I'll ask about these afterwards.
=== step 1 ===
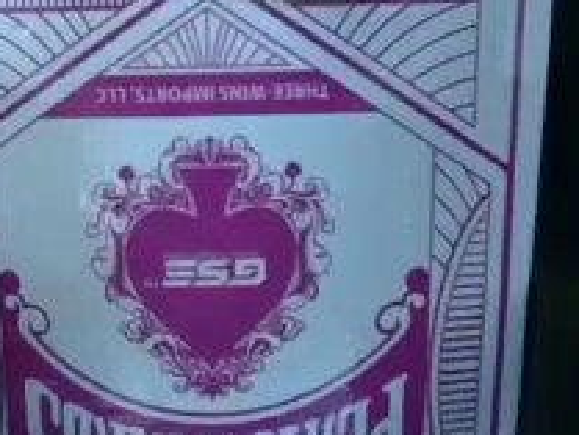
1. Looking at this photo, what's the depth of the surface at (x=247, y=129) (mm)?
85 mm
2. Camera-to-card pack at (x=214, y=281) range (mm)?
89 mm
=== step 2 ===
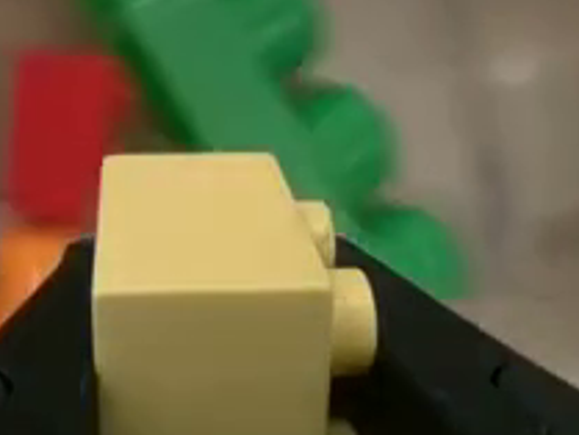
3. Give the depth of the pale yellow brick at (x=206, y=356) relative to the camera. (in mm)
77 mm
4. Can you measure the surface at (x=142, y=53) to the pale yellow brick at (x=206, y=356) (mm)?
111 mm
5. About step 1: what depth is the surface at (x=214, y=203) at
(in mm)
87 mm
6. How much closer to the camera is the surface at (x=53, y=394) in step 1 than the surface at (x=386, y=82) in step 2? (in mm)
134 mm
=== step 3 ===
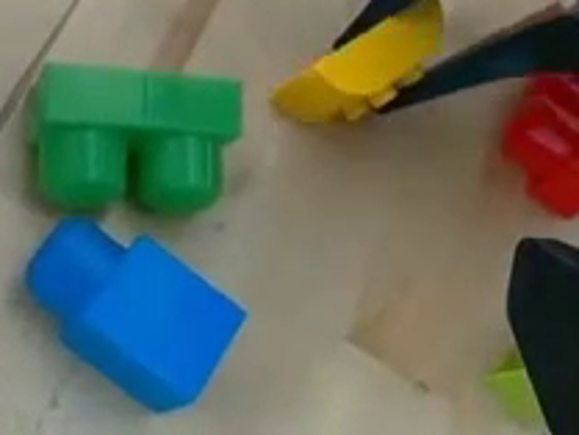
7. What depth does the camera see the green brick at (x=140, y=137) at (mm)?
268 mm
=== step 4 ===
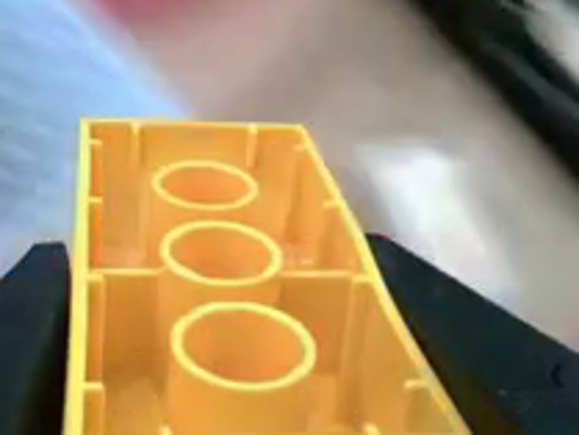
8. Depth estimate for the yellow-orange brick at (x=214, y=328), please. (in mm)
84 mm
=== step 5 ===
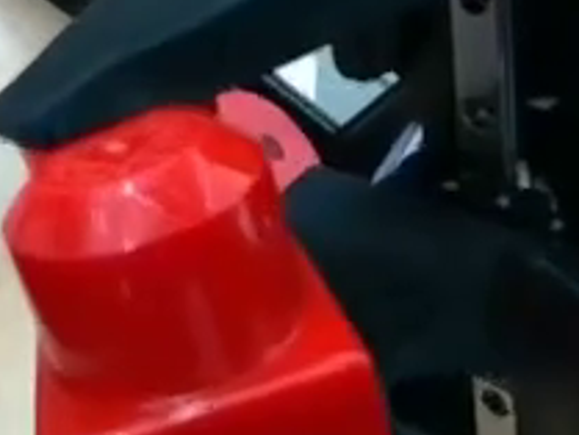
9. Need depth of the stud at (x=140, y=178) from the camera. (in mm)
78 mm
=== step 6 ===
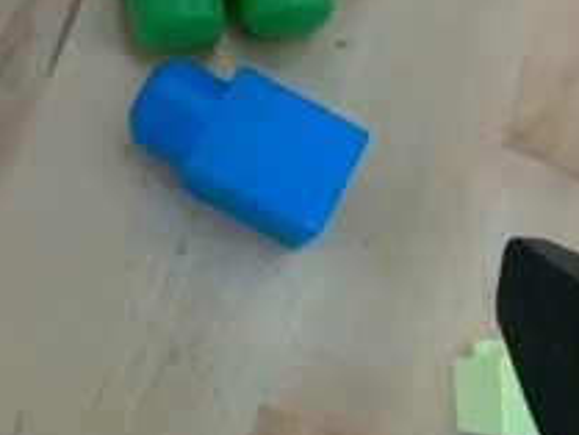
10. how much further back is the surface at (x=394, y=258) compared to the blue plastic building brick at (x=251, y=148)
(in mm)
36 mm
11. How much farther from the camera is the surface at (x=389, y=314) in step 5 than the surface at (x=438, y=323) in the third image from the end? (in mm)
46 mm
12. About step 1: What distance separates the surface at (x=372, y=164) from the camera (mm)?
88 mm
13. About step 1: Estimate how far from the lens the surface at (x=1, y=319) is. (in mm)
88 mm
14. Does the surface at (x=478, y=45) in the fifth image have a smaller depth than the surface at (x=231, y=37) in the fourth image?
yes
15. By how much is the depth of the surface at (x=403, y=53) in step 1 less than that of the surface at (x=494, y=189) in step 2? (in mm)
153 mm
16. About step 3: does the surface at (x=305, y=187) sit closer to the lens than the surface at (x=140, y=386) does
no
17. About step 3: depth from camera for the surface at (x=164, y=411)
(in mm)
260 mm
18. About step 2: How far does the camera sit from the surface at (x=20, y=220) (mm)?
182 mm
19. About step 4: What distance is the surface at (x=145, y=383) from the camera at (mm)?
87 mm
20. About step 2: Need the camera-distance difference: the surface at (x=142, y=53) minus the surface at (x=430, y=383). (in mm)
102 mm
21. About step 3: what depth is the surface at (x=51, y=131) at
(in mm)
258 mm
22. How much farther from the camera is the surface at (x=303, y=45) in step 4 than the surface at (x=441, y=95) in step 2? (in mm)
324 mm
